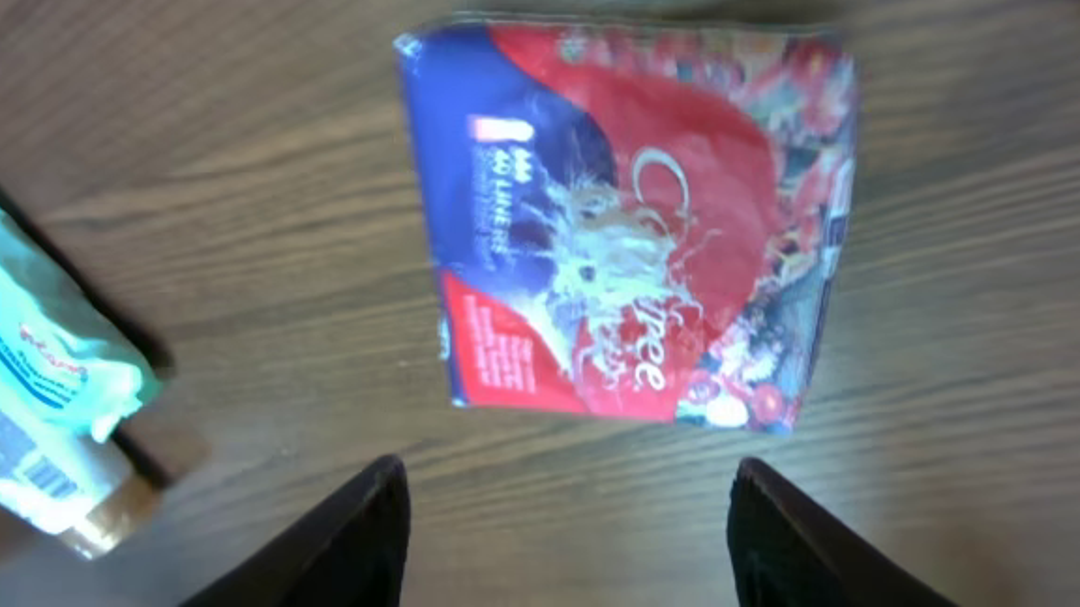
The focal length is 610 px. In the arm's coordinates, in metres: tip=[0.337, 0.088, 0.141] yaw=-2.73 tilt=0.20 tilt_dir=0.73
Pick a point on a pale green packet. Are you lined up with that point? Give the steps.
Pale green packet: at (53, 351)
Spot straight below the gripper: (624, 254)
Error right in the image ≈ -0.271 m
Error up in the image ≈ -0.094 m
Image right, in the arm's axes = (cos(yaw), sin(yaw)) = (cos(-2.73), sin(-2.73)) = (-0.916, -0.400)
Image up, in the arm's axes = (-sin(yaw), cos(yaw)) = (0.400, -0.916)
Move = error right · image right + error up · image up = -0.271 · (-0.916, -0.400) + (-0.094) · (0.400, -0.916) = (0.211, 0.195) m
Target = tip + move = (0.337, 0.088) + (0.211, 0.195) = (0.548, 0.283) m
Length of the move = √(0.211² + 0.195²) = 0.287 m
Lined up (within 0.02 m)? 0.287 ≥ 0.02, so no
